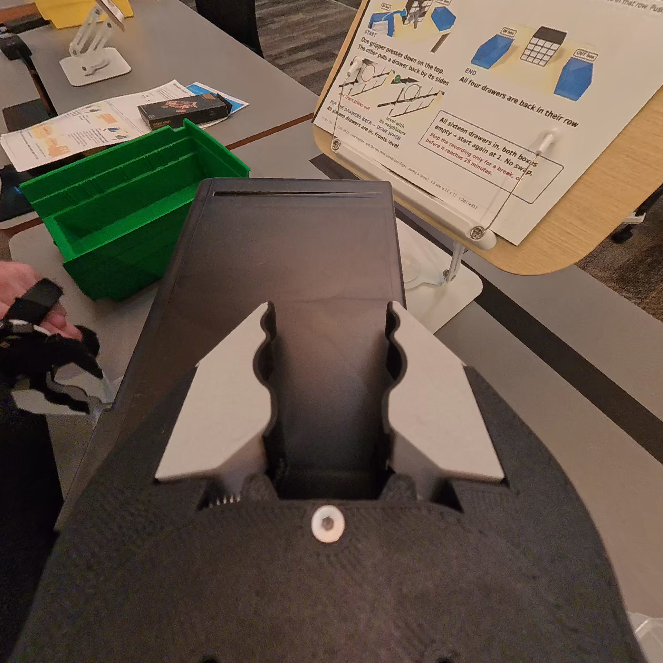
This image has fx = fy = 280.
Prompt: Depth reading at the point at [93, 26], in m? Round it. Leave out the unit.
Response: 0.83

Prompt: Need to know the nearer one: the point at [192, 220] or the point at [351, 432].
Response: point at [351, 432]

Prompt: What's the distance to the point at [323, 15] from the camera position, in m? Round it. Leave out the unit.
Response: 2.91

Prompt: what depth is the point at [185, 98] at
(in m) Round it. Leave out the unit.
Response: 0.68

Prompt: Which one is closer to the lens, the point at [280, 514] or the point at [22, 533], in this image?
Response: point at [280, 514]

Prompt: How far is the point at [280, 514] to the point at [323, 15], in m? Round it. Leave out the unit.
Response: 4.40

